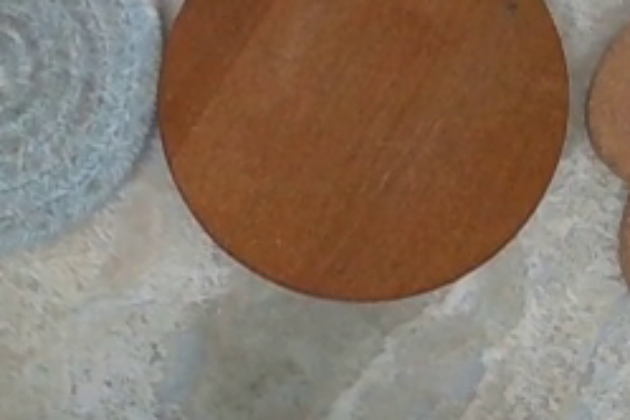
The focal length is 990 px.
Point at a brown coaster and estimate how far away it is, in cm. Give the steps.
Location: (365, 102)
Opposite edges: (160, 99), (568, 99)
Span in pixels = 568 - 160 = 408 px
Actual span ≈ 10.8 cm
Depth = focal length · actual span / span in pixels = 990 · 10.8 / 408 = 26.2 cm
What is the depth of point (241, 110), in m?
0.266
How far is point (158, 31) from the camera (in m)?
0.276
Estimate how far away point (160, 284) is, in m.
0.271
